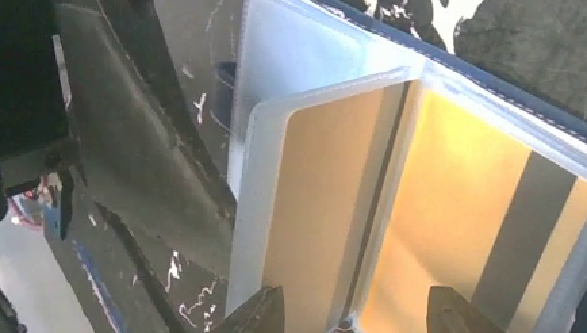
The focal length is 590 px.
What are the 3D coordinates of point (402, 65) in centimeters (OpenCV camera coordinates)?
(3.0, -2.7, 16.0)

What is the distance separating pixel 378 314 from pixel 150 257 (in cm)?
22.0

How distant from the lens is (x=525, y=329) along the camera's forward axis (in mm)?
136

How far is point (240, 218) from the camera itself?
0.135 metres

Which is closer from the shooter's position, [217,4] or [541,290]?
[541,290]

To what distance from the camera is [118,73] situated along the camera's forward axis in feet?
0.527

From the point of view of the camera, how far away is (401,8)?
0.562 feet

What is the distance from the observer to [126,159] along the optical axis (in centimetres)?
17.3

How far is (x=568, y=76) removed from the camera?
0.132 meters

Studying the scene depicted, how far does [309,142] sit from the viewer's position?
0.445 feet

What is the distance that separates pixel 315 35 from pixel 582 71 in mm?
81

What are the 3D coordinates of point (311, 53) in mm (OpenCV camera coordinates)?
(6, -34, 184)

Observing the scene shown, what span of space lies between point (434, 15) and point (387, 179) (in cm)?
4.6

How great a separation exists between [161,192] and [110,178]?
0.025 meters

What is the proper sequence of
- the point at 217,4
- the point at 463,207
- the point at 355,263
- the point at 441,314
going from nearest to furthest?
1. the point at 441,314
2. the point at 463,207
3. the point at 355,263
4. the point at 217,4

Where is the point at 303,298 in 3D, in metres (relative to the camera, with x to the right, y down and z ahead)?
(0.003, 0.037, 0.162)

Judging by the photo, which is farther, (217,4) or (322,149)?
(217,4)

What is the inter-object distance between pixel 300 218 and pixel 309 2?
0.077 metres

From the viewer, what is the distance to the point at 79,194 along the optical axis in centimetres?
47.4

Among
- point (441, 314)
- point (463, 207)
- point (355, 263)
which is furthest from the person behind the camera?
point (355, 263)

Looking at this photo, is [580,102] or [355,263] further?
[355,263]

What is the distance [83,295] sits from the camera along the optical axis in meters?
0.506

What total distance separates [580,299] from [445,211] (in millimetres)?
40
